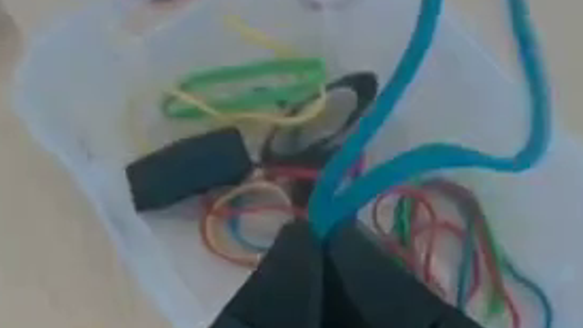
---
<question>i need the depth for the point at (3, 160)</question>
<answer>The point at (3, 160) sits about 30.3 cm away.</answer>
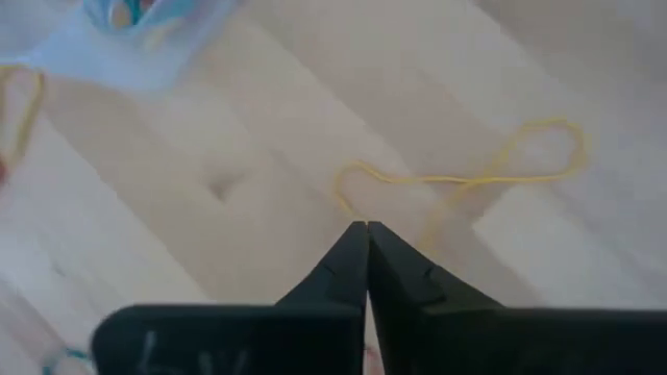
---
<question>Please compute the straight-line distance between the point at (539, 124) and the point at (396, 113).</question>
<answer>~8.0 cm</answer>
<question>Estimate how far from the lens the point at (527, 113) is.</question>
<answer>Roughly 18.9 cm.</answer>
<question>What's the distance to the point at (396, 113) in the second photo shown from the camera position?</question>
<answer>Close to 19.7 cm.</answer>
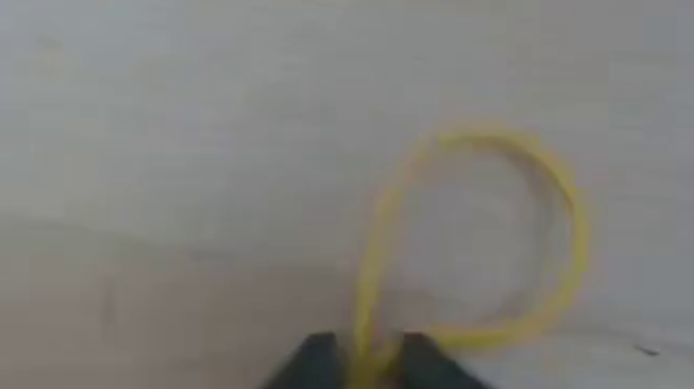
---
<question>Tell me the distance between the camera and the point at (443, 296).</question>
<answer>It's 10.1 cm away.</answer>
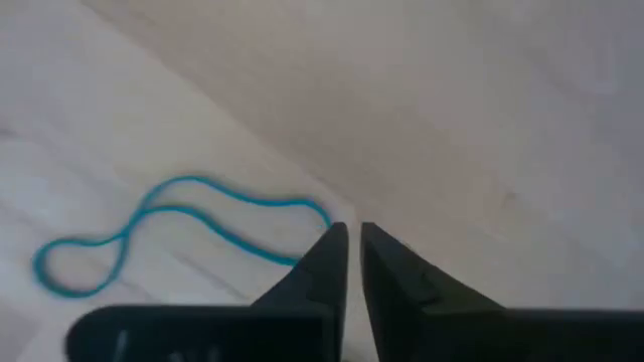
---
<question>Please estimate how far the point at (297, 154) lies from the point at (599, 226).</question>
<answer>It comes to 14.1 cm.</answer>
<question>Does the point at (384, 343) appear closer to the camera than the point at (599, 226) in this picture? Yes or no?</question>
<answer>yes</answer>
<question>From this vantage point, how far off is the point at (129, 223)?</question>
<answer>It's roughly 14.8 cm from the lens.</answer>
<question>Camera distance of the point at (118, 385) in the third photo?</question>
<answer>The point at (118, 385) in the third photo sits about 9.3 cm away.</answer>
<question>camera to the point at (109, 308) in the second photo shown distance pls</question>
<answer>I'd estimate 21.6 cm.</answer>
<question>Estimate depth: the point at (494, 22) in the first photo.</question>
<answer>The point at (494, 22) in the first photo sits about 32.3 cm away.</answer>
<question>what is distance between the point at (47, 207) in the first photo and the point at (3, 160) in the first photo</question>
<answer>Around 3.2 cm, point to point.</answer>
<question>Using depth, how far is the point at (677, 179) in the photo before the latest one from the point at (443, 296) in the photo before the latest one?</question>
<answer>Approximately 4.0 cm.</answer>
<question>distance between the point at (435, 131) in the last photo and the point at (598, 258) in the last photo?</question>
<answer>~10.1 cm</answer>
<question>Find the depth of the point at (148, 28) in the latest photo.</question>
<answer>Roughly 12.7 cm from the viewpoint.</answer>
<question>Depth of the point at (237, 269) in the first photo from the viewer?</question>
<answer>Roughly 28.5 cm from the viewpoint.</answer>
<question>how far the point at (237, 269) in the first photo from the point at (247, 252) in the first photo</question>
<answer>Roughly 0.8 cm.</answer>
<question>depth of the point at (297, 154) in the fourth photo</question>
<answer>14.0 cm, roughly.</answer>
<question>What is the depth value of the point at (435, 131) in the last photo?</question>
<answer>Close to 13.7 cm.</answer>
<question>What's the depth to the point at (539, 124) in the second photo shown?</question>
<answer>I'd say 18.9 cm.</answer>
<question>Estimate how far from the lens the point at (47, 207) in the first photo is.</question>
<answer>The camera is 29.6 cm from the point at (47, 207) in the first photo.</answer>
